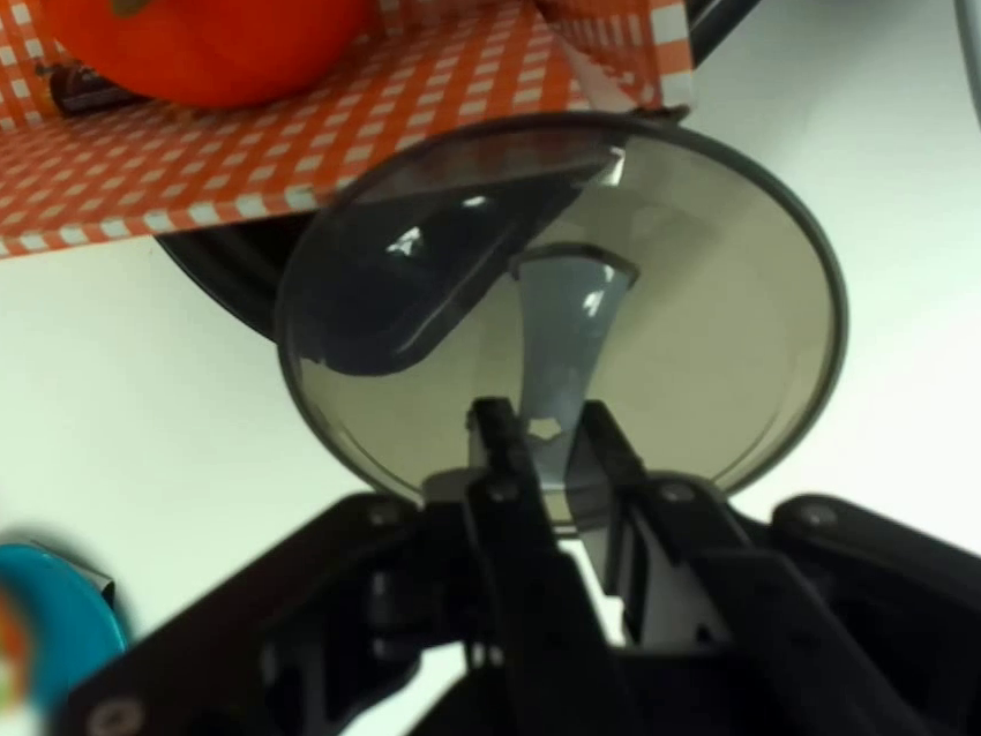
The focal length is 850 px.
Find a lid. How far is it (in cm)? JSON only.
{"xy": [711, 324], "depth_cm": 15.8}
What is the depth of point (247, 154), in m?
0.199
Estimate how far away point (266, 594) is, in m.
0.103
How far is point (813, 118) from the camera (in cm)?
22.7
